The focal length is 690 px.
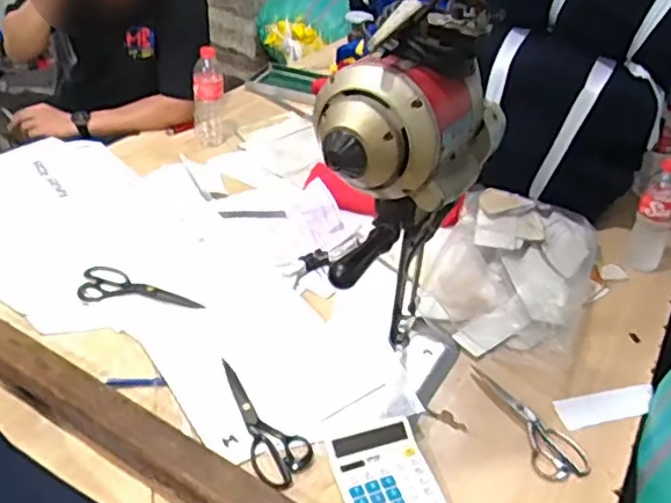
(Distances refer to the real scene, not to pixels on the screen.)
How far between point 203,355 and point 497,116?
20.86 inches

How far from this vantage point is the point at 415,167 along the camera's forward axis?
722 mm

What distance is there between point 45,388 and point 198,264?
14.13 inches

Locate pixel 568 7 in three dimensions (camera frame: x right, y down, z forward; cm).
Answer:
(41.8, -43.8, 120.5)

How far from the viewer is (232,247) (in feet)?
4.047

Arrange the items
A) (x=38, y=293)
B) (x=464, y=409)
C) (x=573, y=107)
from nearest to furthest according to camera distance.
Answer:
(x=464, y=409) < (x=38, y=293) < (x=573, y=107)

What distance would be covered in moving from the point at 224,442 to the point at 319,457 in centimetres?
12.8

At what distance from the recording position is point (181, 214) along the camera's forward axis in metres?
1.312

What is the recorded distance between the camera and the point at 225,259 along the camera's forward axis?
120.6cm

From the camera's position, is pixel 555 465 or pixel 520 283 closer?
pixel 555 465

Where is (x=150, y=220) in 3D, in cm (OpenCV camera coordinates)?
(-34.6, -5.8, 129.4)

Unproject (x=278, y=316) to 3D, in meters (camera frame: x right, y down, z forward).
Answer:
(-0.090, 0.104, 1.095)

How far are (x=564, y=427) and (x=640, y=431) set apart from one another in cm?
10.5

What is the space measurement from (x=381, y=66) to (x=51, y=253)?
747mm

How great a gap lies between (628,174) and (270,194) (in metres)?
0.698

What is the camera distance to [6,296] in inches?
42.95

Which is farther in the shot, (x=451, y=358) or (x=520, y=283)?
(x=520, y=283)

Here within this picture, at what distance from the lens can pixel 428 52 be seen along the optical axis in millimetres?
715

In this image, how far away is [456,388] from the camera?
39.57 inches

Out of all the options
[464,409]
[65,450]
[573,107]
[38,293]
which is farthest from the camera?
[573,107]

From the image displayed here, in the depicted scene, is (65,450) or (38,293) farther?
(38,293)

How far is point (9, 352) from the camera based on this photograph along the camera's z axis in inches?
36.72

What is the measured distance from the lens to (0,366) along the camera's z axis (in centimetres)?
93.3
